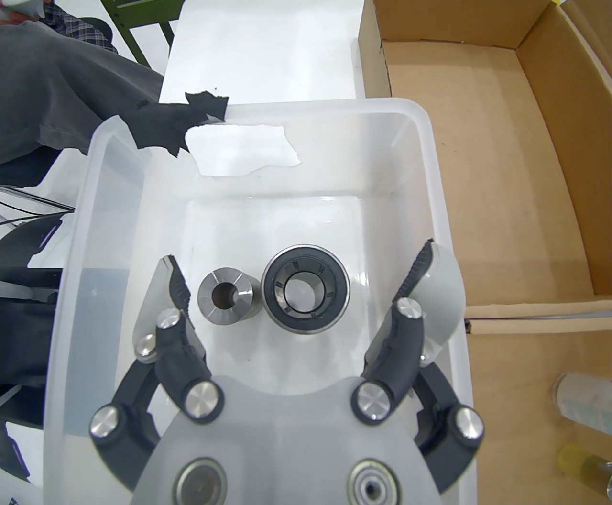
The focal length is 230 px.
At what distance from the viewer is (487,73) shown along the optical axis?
241 mm

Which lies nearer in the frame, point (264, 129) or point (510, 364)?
point (264, 129)

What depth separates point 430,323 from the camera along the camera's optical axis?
3.32 inches

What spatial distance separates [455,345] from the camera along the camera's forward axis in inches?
3.73

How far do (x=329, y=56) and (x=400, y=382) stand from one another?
33.0cm

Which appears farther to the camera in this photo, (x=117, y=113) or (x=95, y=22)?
(x=95, y=22)

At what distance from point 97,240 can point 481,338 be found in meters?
0.282

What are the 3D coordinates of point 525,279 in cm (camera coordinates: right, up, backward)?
(20.2, -3.1, -18.8)

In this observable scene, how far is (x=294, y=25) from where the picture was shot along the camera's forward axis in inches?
10.89

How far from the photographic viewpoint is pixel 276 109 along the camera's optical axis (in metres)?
0.128

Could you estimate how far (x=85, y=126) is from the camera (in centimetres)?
33.2

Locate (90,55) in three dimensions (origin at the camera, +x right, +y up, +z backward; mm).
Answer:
(-298, 275, -297)

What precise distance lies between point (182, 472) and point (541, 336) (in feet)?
0.881

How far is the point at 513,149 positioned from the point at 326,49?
238mm

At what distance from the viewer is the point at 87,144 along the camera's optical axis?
1.131 feet

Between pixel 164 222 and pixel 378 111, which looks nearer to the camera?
pixel 378 111

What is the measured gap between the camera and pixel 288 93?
0.251m

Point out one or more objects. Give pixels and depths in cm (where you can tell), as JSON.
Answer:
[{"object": "smaller steel bushing", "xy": [228, 298], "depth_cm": 15.7}, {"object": "black-and-steel bearing ring", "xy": [306, 290]}]
